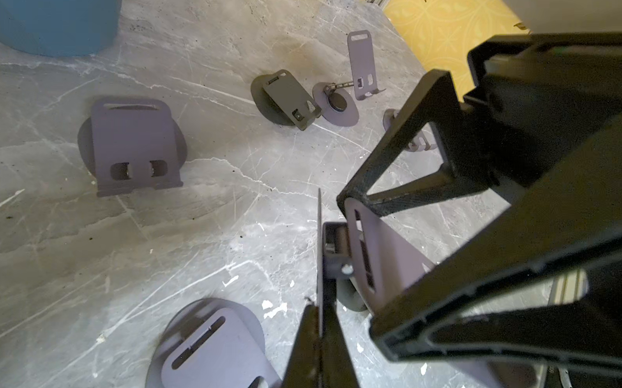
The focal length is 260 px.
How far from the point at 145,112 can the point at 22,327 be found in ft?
0.529

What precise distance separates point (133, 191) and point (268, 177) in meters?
0.127

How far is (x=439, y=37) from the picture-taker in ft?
2.044

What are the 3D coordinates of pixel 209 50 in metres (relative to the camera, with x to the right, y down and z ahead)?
(-0.132, -0.178, 0.331)

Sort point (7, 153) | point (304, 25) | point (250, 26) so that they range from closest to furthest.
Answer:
1. point (7, 153)
2. point (250, 26)
3. point (304, 25)

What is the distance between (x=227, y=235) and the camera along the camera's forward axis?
25.4cm

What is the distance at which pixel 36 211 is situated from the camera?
196 mm

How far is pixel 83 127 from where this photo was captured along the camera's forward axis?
230 millimetres

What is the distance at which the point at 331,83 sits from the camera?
41.7cm

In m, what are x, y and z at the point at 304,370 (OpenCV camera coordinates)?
(-0.002, 0.041, 0.069)

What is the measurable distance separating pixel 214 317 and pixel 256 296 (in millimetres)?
46

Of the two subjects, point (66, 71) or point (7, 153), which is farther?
point (66, 71)

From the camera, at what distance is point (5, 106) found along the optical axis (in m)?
0.209

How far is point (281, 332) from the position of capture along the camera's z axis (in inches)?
9.68

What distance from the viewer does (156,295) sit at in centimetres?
21.3

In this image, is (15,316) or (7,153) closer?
(15,316)

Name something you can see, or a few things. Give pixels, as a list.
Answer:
- phone stand [384,253]

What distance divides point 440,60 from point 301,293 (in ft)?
2.131
